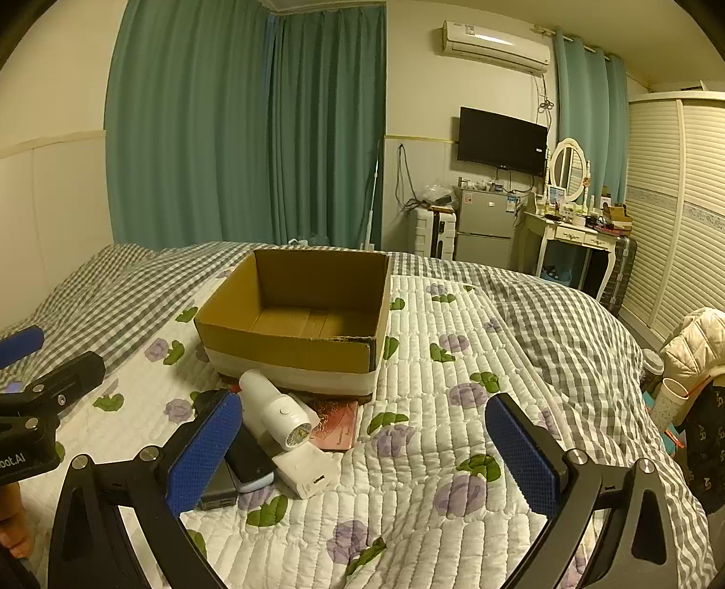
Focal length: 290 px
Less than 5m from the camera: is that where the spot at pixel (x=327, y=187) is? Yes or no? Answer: Yes
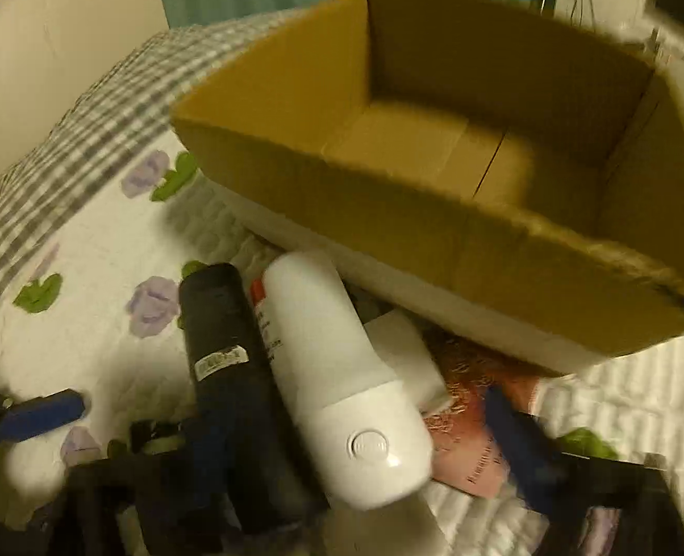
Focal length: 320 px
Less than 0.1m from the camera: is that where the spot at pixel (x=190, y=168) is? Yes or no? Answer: No
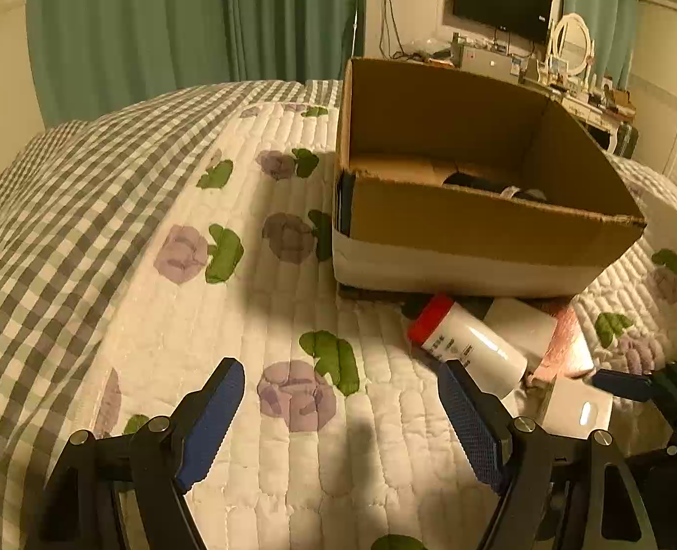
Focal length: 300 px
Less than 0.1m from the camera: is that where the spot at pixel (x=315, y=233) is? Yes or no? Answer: No
